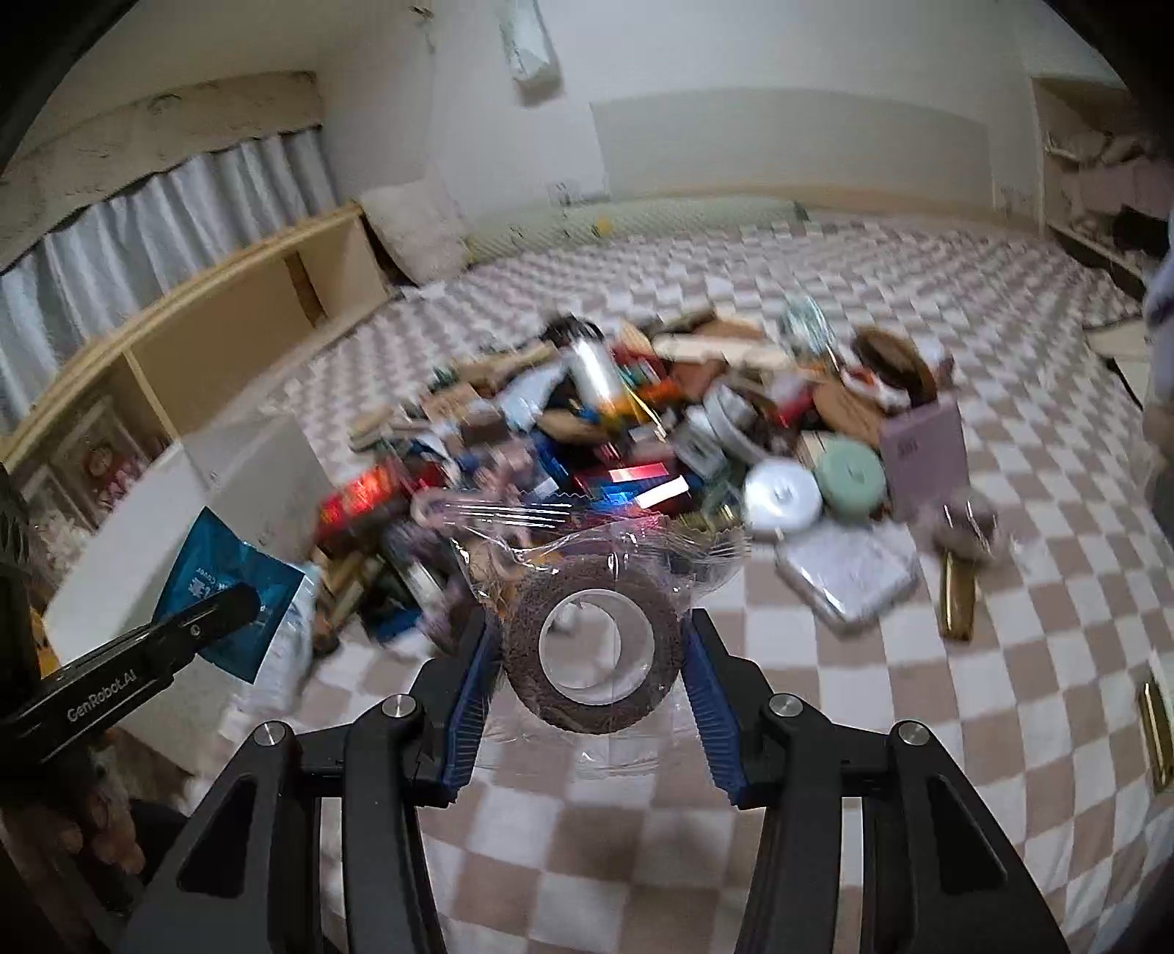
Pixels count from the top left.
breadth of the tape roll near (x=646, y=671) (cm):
4.4
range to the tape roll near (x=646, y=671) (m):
0.104
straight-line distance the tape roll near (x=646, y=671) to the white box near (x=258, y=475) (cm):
35.2
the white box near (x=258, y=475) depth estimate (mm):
299
